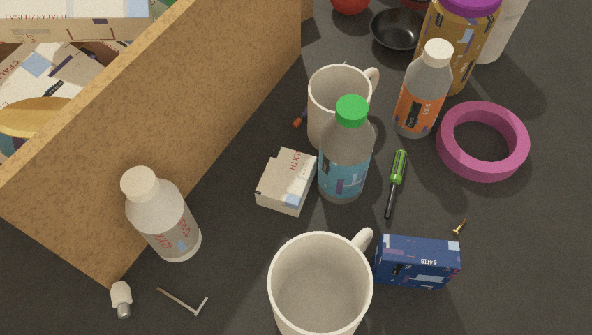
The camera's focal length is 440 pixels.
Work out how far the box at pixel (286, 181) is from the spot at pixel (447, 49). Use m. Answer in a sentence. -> Taking depth into account, the box at pixel (286, 181) and the spot at pixel (447, 49) are 0.223 m apart.
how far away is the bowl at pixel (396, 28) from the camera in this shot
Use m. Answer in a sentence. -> From the viewpoint of this photo, the bowl at pixel (396, 28) is 0.662 m away.
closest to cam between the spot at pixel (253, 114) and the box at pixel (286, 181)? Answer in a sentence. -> Checking the spot at pixel (253, 114) against the box at pixel (286, 181), the one with less depth is the box at pixel (286, 181).
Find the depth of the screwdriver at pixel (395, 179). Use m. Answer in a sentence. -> In this image, the depth of the screwdriver at pixel (395, 179) is roughly 0.525 m.
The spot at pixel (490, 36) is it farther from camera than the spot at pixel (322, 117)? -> Yes.
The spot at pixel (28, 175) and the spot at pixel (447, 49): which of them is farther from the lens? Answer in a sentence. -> Ranking the spot at pixel (28, 175) and the spot at pixel (447, 49) by depth, the farther comes out as the spot at pixel (447, 49).
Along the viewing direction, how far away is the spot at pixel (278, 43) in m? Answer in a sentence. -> The distance from the camera to the spot at pixel (278, 43) is 0.563 m.
